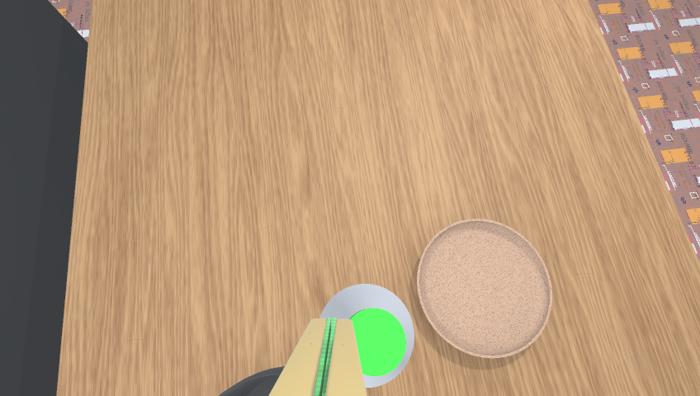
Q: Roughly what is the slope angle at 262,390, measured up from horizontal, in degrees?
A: 0°
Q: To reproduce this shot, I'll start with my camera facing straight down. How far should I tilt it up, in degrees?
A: 17°
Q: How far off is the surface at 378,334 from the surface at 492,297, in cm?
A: 23.3 centimeters
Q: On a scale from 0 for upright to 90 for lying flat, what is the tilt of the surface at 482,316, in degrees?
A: 90°
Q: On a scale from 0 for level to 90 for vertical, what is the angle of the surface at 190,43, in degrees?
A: 0°
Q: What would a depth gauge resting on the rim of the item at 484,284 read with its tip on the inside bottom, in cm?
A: 1.1 centimeters
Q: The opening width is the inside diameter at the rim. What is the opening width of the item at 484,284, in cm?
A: 12.9 centimeters
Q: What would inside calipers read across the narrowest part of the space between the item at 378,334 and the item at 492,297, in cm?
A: 3.4 centimeters
